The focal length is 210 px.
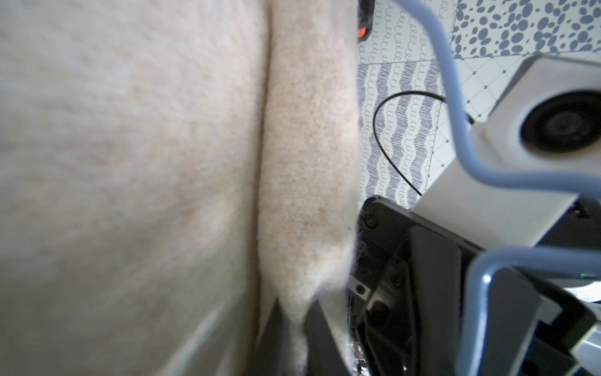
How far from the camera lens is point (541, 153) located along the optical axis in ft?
0.261

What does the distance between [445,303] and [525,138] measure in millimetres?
66

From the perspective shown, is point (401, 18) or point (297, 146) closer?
point (297, 146)

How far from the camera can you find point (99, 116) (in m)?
0.036

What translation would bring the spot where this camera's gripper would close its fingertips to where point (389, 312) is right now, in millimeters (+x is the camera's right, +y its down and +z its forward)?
(47, 10, 11)

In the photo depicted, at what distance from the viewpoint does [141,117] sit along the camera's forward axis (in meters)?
0.041

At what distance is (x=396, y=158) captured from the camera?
578mm

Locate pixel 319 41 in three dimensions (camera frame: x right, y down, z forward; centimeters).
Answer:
(0.8, -4.9, 7.8)

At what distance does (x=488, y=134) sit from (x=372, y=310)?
0.310 ft

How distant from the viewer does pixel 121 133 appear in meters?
0.039

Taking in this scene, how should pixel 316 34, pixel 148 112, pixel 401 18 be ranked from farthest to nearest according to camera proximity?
pixel 401 18 > pixel 316 34 > pixel 148 112

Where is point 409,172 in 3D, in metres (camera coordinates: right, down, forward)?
(0.308, -0.029, 0.577)

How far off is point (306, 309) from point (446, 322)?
0.047 meters

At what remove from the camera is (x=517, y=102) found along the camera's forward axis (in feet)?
0.257

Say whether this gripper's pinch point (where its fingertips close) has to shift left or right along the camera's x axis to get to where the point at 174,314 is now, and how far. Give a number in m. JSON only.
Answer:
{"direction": "left", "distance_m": 0.032}

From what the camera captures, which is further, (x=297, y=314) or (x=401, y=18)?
(x=401, y=18)

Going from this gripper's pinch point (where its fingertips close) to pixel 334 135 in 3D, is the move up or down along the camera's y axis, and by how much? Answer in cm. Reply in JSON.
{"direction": "up", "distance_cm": 6.8}

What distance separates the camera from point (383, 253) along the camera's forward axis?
124 millimetres

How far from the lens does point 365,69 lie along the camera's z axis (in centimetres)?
54.8

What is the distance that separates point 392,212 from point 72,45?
0.419ft

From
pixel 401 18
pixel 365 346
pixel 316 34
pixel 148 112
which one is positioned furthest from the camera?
pixel 401 18

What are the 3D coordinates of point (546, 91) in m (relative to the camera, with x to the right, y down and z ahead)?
(0.087, -0.030, 0.073)

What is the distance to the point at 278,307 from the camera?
0.082 meters

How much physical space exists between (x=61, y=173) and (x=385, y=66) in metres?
0.629

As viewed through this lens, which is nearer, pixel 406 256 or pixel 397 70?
pixel 406 256

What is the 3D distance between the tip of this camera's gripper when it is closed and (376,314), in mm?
47

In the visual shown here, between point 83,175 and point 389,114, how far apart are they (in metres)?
0.617
